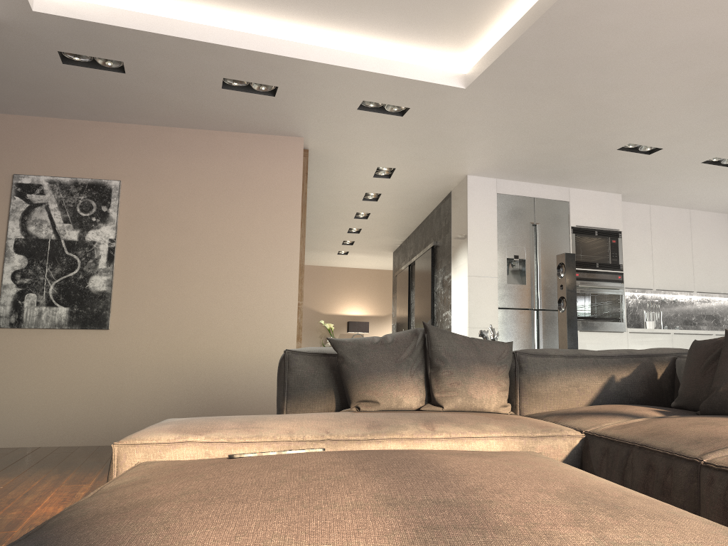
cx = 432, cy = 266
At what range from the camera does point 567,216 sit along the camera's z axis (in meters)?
6.73

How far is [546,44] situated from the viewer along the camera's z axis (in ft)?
12.2

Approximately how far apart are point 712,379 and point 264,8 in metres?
3.13

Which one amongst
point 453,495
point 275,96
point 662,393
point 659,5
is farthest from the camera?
point 275,96

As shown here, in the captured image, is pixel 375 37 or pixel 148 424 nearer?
pixel 375 37

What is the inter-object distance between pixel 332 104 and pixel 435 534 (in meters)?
4.18

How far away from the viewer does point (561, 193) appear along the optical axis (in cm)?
673

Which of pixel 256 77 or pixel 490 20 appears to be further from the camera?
pixel 256 77

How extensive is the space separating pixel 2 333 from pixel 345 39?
330 centimetres

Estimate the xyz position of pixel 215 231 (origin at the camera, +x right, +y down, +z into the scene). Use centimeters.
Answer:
(-175, -28, 503)

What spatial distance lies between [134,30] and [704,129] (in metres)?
4.20

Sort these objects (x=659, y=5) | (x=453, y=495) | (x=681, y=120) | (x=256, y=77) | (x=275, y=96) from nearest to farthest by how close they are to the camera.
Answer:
(x=453, y=495)
(x=659, y=5)
(x=256, y=77)
(x=275, y=96)
(x=681, y=120)

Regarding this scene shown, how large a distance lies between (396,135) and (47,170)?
2.72 m

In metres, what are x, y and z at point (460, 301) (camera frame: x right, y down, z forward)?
(0.28, 0.36, 6.41)

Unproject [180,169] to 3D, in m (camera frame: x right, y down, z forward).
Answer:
(-2.03, -0.78, 5.05)

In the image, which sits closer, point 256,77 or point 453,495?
point 453,495

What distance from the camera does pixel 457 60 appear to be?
4.32 metres

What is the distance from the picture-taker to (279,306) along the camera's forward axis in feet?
16.6

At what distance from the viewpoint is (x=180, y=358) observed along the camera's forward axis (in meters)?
4.84

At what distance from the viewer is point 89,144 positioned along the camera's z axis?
16.2 ft

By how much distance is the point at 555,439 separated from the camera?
2.18 m

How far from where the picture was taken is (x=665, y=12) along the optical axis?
11.1ft

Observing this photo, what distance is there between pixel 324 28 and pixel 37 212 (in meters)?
2.70
